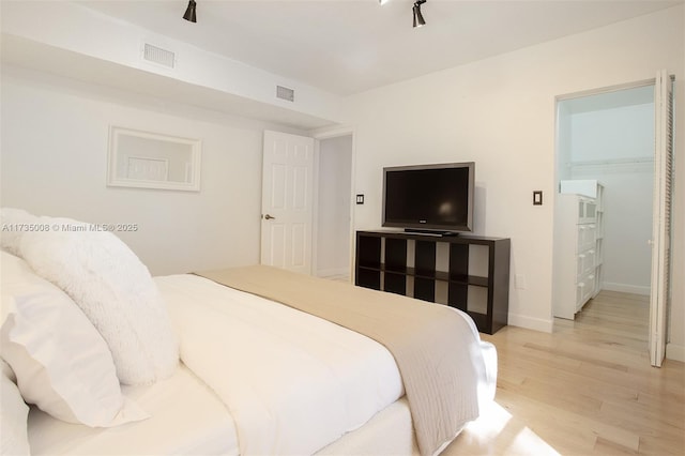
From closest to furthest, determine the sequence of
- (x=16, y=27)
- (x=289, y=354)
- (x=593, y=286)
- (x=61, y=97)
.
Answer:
(x=289, y=354)
(x=16, y=27)
(x=61, y=97)
(x=593, y=286)

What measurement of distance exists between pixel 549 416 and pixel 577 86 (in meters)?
2.60

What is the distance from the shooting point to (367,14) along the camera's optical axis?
8.79 ft

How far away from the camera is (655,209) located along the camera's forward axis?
94.0 inches

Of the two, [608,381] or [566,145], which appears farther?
[566,145]

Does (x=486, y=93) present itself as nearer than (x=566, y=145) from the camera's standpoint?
Yes

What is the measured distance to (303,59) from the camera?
137 inches

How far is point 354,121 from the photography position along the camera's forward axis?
4.50 meters

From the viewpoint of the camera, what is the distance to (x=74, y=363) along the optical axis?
29.4 inches

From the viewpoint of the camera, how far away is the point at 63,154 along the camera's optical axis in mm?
3076

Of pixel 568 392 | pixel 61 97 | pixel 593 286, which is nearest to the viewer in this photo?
pixel 568 392

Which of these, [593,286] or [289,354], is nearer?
[289,354]

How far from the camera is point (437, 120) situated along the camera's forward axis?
3750 millimetres

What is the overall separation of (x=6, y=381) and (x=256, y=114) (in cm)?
390

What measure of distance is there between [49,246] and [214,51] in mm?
2999

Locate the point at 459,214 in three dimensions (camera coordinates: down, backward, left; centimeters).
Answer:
(-13, -332, -112)

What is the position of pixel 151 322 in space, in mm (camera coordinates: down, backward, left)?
(261, -961, 527)

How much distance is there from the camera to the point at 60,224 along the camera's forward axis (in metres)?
1.14

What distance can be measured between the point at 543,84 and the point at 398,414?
314 centimetres

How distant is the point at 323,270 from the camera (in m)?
5.41

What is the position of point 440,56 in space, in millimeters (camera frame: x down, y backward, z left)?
(-1654, -3357, -943)

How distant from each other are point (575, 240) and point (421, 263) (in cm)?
152

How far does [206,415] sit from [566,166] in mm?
5684
